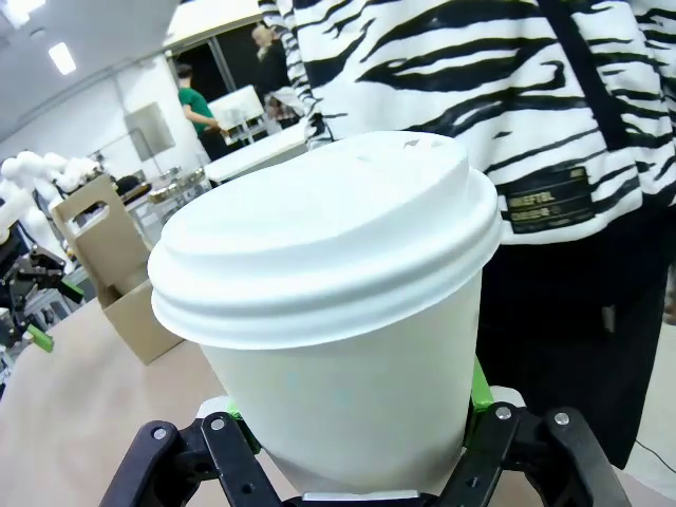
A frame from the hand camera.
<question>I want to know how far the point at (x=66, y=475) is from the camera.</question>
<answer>approximately 11.3in</answer>
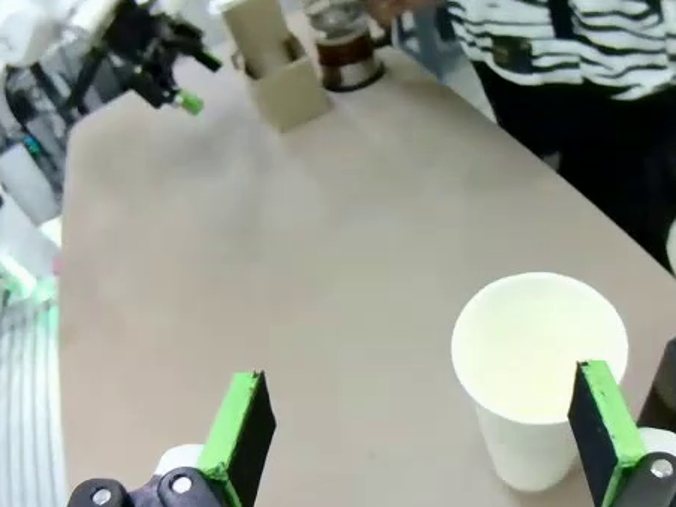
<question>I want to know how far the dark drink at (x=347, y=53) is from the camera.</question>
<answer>approximately 29.3in</answer>
